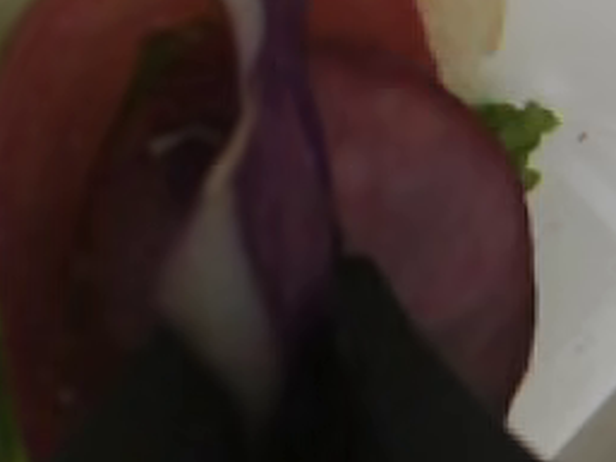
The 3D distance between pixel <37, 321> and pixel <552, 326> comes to 9.5 centimeters.
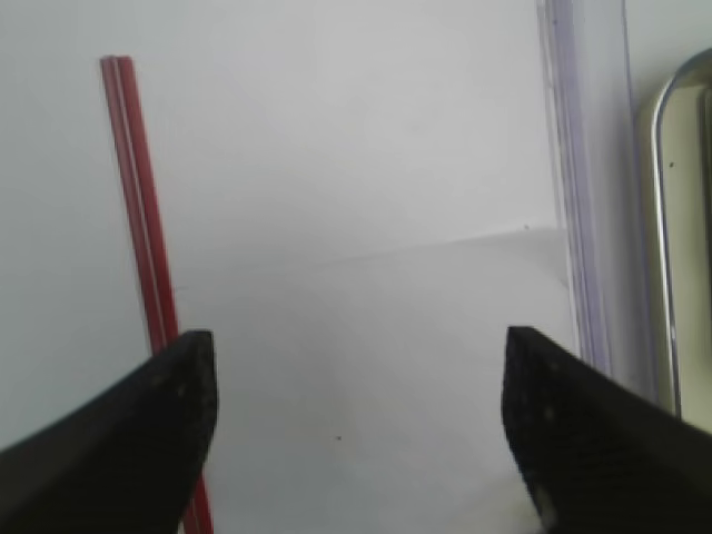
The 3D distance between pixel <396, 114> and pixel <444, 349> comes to 9.5 centimeters.
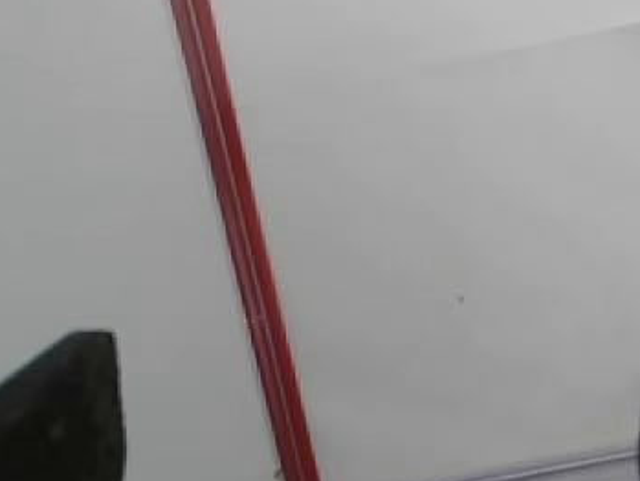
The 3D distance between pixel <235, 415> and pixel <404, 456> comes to 5.4 centimeters.
